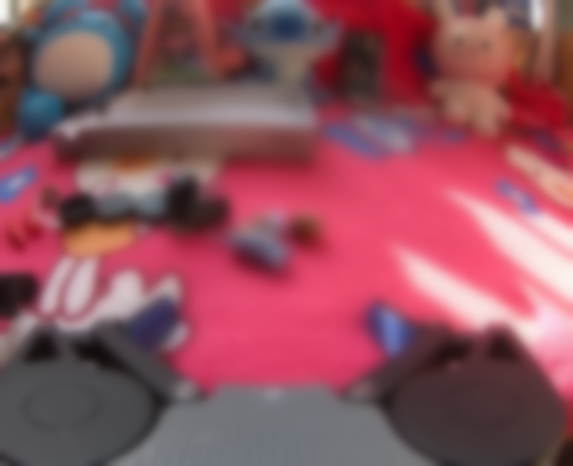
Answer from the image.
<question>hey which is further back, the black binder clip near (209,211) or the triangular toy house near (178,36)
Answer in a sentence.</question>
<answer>The triangular toy house is further.</answer>
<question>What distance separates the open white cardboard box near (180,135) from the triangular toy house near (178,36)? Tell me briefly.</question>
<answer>Estimated: 28.5 centimetres.</answer>
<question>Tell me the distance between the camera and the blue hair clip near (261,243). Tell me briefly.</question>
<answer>Maybe 17.6 centimetres.</answer>
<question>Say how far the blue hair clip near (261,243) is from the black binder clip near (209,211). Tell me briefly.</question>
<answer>Straight line: 4.9 centimetres.</answer>
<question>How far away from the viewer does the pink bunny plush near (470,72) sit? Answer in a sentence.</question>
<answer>It's 43.4 centimetres away.</answer>
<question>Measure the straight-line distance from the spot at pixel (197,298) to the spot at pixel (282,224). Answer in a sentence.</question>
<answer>My estimate is 8.3 centimetres.</answer>
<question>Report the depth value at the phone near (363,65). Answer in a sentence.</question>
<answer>Its depth is about 50.1 centimetres.</answer>
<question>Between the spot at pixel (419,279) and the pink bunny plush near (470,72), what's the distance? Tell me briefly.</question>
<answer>49.3 centimetres or so.</answer>
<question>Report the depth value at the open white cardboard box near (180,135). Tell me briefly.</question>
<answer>Somewhere near 26.7 centimetres.</answer>
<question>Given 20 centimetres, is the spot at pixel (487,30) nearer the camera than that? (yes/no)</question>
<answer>no</answer>
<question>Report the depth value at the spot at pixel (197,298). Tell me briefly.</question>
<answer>About 15.5 centimetres from the camera.</answer>
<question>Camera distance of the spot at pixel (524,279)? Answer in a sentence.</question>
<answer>That's 17.7 centimetres.</answer>
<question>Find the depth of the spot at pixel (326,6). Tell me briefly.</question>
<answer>47.3 centimetres from the camera.</answer>
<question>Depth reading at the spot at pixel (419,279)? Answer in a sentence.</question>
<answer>I'd estimate 17.6 centimetres.</answer>
